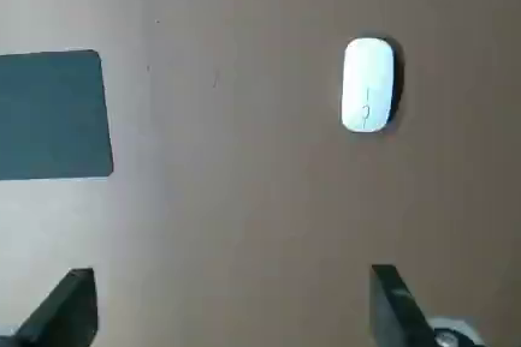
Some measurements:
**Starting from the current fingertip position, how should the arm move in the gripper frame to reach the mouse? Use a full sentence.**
The gripper-frame move from the fingertips to the mouse is 13.0 cm to the right, 3.5 cm up and 39.4 cm forward.

